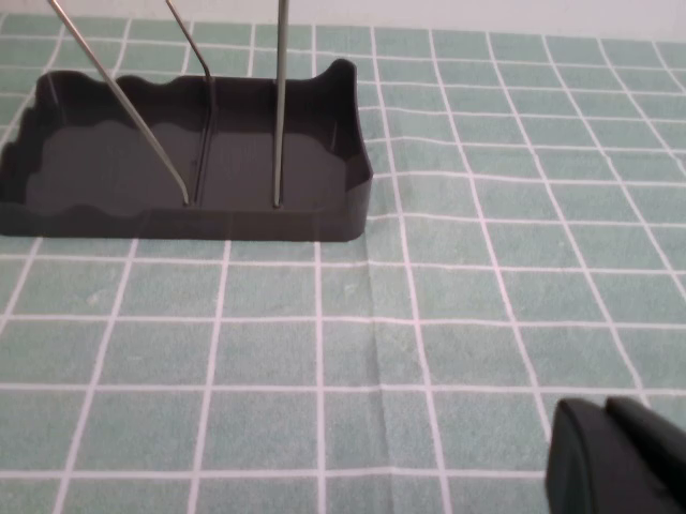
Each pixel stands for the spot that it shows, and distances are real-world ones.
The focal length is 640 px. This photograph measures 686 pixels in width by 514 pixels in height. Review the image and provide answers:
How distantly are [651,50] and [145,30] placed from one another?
416mm

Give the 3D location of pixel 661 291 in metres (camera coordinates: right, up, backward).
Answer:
(0.171, -0.014, -0.340)

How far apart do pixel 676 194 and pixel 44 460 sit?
377 mm

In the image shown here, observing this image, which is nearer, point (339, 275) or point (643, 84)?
point (339, 275)

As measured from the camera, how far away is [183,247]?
338 mm

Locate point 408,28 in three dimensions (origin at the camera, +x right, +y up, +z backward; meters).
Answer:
(0.062, 0.198, -0.541)

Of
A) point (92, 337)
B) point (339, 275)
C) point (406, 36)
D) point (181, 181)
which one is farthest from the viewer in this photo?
point (406, 36)

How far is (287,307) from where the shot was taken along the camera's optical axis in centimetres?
31.3

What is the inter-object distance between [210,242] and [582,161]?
0.25 meters

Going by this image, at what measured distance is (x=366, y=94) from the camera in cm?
46.4

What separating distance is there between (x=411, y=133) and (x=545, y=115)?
0.10 m

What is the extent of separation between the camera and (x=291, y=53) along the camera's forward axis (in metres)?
0.50

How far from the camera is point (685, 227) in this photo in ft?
1.25

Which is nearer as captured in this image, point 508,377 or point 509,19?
point 508,377

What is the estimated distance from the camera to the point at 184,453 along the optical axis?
25.6cm

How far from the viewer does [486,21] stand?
542 mm

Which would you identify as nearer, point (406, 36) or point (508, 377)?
point (508, 377)

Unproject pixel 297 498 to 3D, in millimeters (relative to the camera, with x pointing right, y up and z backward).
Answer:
(-14, -89, -247)

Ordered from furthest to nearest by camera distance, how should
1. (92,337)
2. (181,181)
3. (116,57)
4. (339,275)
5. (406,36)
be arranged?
(406,36), (116,57), (181,181), (339,275), (92,337)

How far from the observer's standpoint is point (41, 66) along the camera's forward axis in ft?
1.51

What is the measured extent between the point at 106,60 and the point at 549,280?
34.4 centimetres

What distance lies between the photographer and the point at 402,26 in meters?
0.54

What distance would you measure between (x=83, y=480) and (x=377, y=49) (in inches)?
15.30
